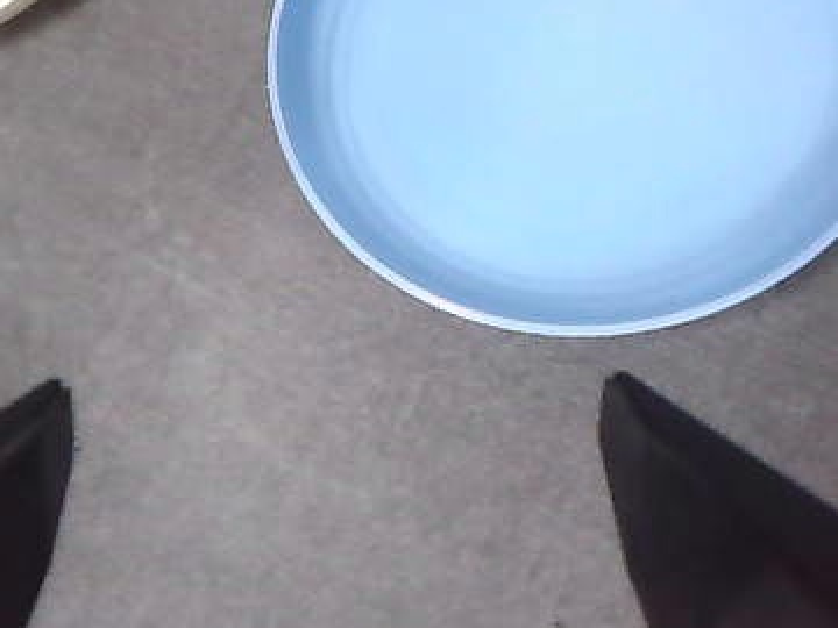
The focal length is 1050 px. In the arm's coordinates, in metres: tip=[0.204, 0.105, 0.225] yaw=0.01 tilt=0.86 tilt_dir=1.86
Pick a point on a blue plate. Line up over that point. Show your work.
Blue plate: at (601, 43)
Where the gripper would land: (554, 563)
Gap right in the picture ≈ 0.031 m
Gap up in the picture ≈ 0.159 m
Picture right, in the arm's axes = (cos(yaw), sin(yaw)) = (cos(0.01), sin(0.01)) = (1.000, 0.010)
Picture up, in the arm's axes = (-sin(yaw), cos(yaw)) = (-0.010, 1.000)
Move = gap right · picture right + gap up · picture up = 0.031 · (1.000, 0.010) + 0.159 · (-0.010, 1.000) = (0.029, 0.159) m
New position = tip + move = (0.204, 0.105) + (0.029, 0.159) = (0.233, 0.264) m
Distance to move = √(0.029² + 0.159²) = 0.162 m
Lined up already (within 0.02 m)? 0.162 ≥ 0.02, so no
